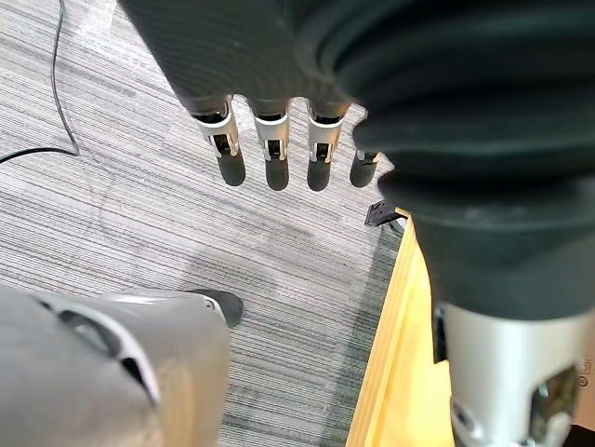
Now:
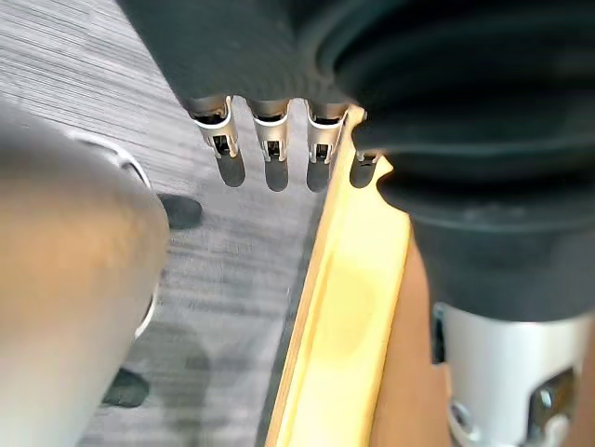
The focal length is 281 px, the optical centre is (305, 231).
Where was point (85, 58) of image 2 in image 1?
[153, 164]
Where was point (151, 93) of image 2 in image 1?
[207, 197]
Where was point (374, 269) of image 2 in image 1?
[439, 416]
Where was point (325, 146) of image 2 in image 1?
on the gripper
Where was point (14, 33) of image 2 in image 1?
[90, 139]
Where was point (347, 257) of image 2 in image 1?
[407, 398]
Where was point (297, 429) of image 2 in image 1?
out of view
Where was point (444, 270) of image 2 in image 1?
on the gripper
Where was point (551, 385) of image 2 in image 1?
on the gripper
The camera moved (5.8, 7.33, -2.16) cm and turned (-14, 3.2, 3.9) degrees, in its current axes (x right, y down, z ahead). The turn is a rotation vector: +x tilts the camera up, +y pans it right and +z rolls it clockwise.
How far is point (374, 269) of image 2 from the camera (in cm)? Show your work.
Same point in image 1: (439, 416)
Lens distortion: small
Corrected for the turn = (439, 416) rotated by (14, -3.2, -3.9) degrees = (415, 319)
Disparity in y = 319 - 269 = 50 px
Pixels from centre = 319 - 231 = 88 px
Depth = (focal length * move down - pixels from centre * move ahead) / disparity = (281 * 7.33 - 88 * (-2.16)) / 50 = (2059.73 - (-190.08)) / 50 = 2249.81 / 50 = 45.0 cm
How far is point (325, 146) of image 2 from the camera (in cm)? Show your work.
Same point in image 1: it moves with the camera, so can't triangulate
Depth by eye ≈ 14.7 cm
